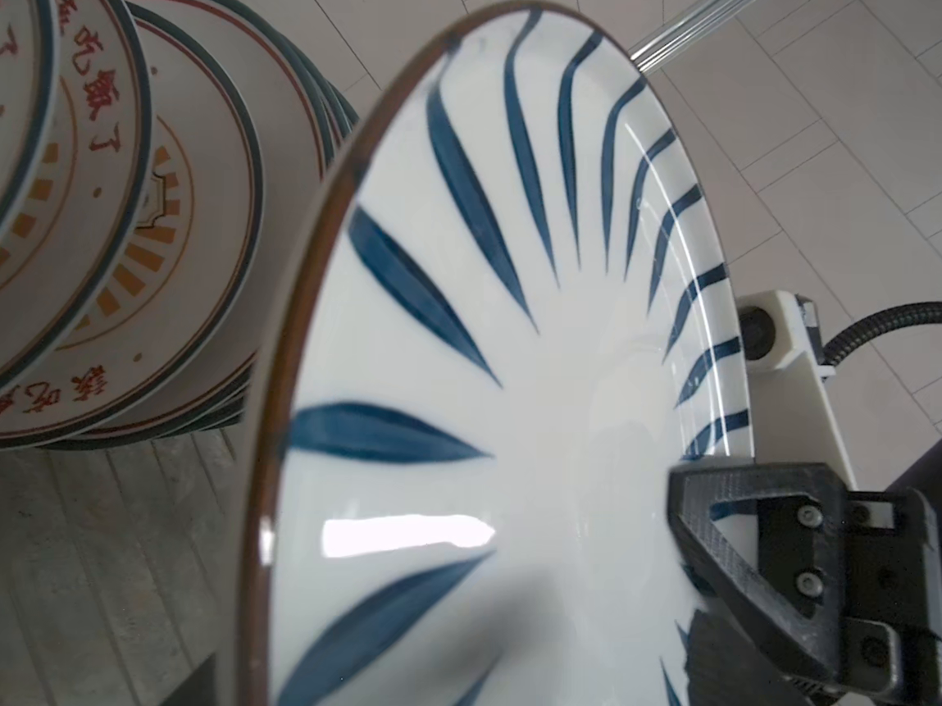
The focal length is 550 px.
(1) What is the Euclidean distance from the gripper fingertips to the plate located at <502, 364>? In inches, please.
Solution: Around 1.8 inches
